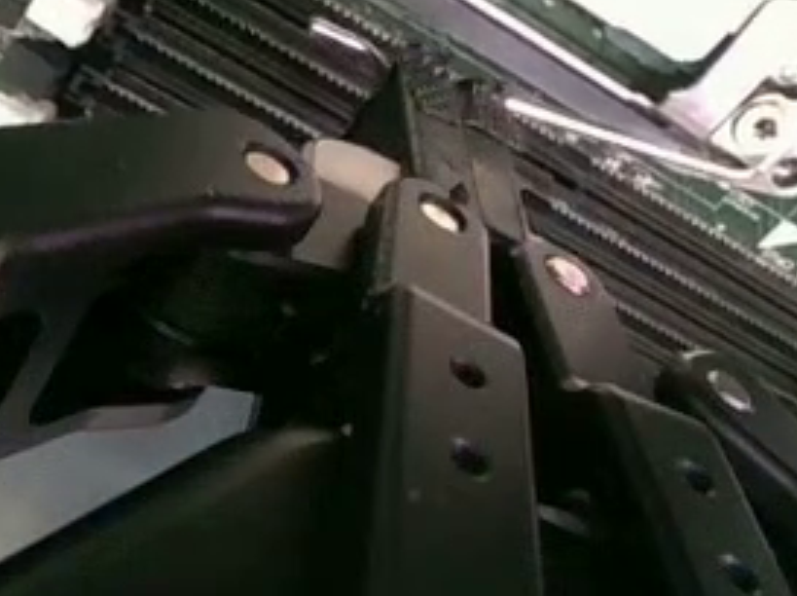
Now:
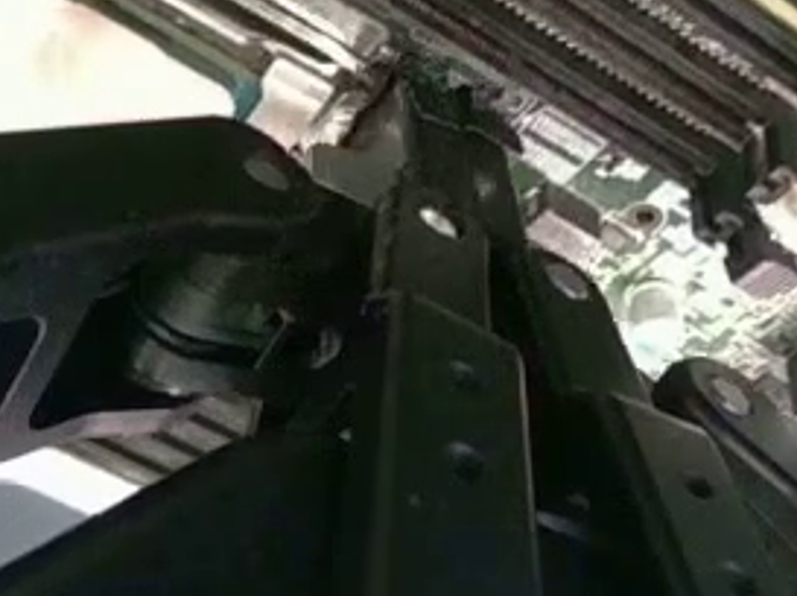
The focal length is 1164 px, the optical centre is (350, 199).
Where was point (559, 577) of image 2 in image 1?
on the gripper
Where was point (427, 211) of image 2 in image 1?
on the gripper
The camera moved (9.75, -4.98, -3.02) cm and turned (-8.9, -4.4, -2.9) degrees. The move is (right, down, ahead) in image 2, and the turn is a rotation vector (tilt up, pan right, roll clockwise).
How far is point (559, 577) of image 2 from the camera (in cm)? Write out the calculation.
In image 1: it moves with the camera, so can't triangulate
Estimated depth ≈ 8.6 cm
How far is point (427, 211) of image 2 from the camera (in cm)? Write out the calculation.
In image 1: it moves with the camera, so can't triangulate
Estimated depth ≈ 12.5 cm
